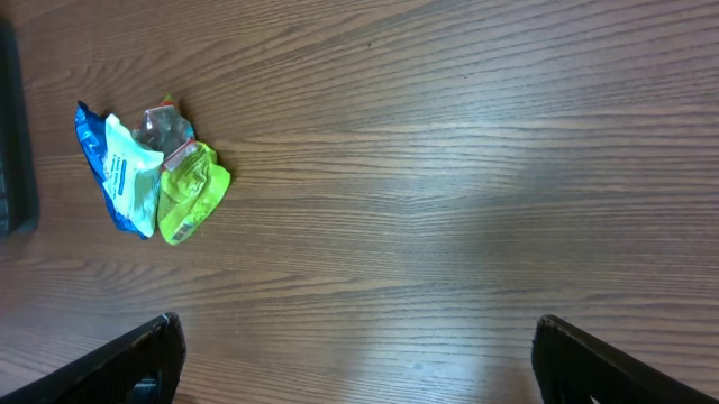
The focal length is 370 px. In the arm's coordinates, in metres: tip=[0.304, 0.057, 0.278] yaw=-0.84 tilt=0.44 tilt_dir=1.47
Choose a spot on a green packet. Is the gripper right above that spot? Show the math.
Green packet: at (193, 180)
Going straight down, the gripper lands at: (445, 206)
Error right in the image ≈ -0.289 m
Error up in the image ≈ 0.021 m
Image right, in the arm's axes = (cos(yaw), sin(yaw)) = (cos(-0.84), sin(-0.84)) = (0.667, -0.745)
Image up, in the arm's axes = (-sin(yaw), cos(yaw)) = (0.745, 0.667)
Move = error right × image right + error up × image up = -0.289 × (0.667, -0.745) + 0.021 × (0.745, 0.667) = (-0.177, 0.229) m
Goal = tip + move = (0.304, 0.057) + (-0.177, 0.229) = (0.127, 0.286) m
Distance to move = √((-0.177)² + 0.229²) = 0.289 m
Lined up (within 0.02 m)? 0.289 ≥ 0.02, so no
